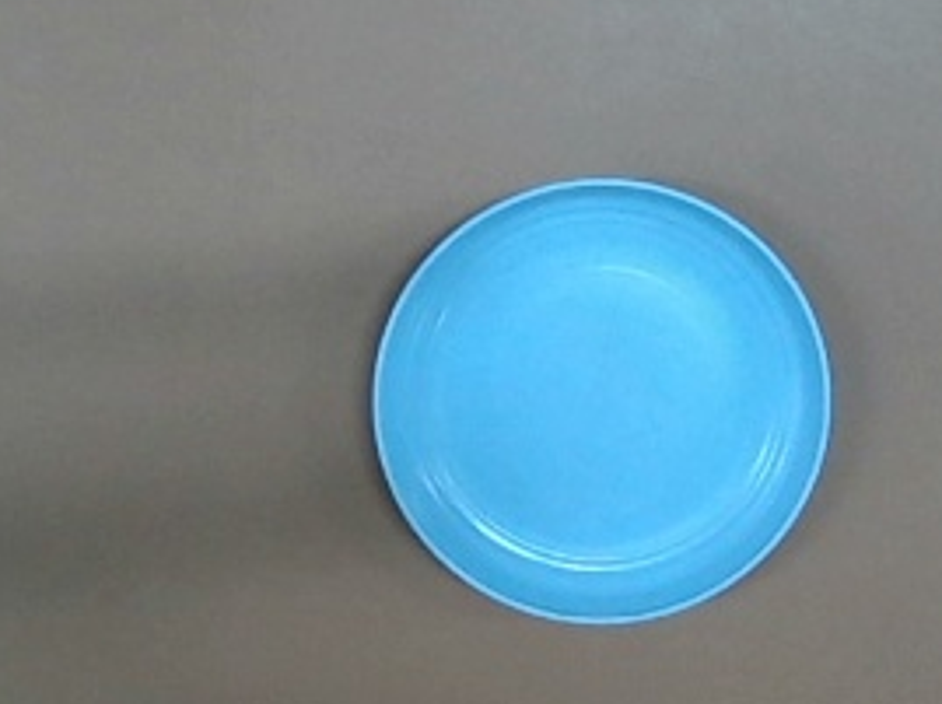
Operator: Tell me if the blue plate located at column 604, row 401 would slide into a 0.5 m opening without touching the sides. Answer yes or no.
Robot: yes
